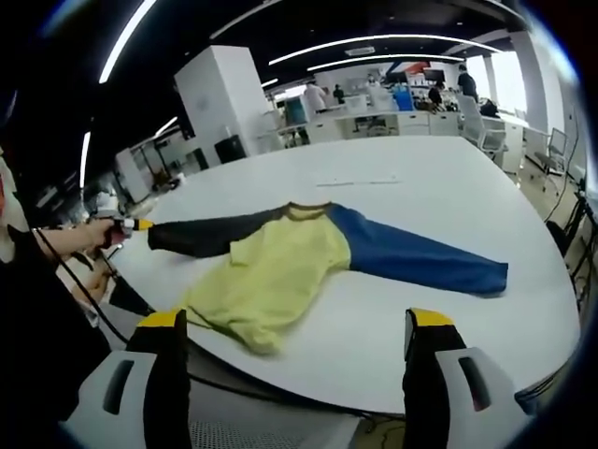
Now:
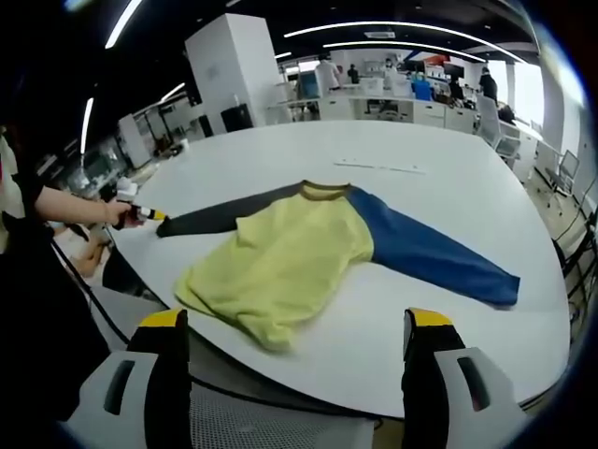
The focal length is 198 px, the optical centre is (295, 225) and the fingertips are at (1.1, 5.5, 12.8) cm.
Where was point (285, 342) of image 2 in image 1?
[270, 344]
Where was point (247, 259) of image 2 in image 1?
[238, 276]
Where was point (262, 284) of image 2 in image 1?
[250, 296]
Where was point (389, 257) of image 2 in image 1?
[366, 264]
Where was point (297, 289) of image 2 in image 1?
[281, 298]
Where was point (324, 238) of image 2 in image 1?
[306, 253]
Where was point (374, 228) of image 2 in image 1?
[351, 239]
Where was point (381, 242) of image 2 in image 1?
[358, 251]
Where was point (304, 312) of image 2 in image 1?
[286, 317]
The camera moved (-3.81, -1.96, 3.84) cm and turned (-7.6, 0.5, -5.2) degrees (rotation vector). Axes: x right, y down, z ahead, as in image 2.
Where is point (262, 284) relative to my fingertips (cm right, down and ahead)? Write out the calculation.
In image 1: (250, 296)
Lens distortion: too large to triangulate
Estimated depth ≈ 29.9 cm
Right of the camera ≈ -5.2 cm
Down from the camera ≈ 9.4 cm
From the fingertips = (right, down, depth) − fingertips = (-5.2, 9.4, 29.9) − (1.1, 5.5, 12.8) = (-6.3, 3.9, 17.1) cm
Would closing now pinch that exact spot? no
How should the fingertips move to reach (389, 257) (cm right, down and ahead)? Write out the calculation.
In image 1: (366, 264)
Lens distortion: too large to triangulate
Estimated depth ≈ 29.8 cm
Right of the camera ≈ 15.5 cm
Down from the camera ≈ 5.4 cm
From the fingertips = (right, down, depth) − fingertips = (15.5, 5.4, 29.8) − (1.1, 5.5, 12.8) = (14.4, -0.1, 17.0) cm
Would closing now pinch that exact spot? no
